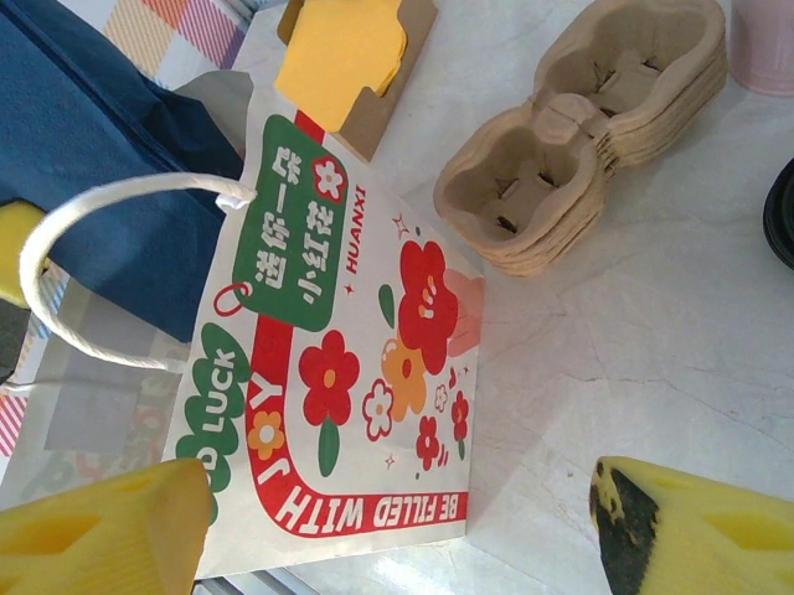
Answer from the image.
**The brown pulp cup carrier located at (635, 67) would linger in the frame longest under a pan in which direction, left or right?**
right

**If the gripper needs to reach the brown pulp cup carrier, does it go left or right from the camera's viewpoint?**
right

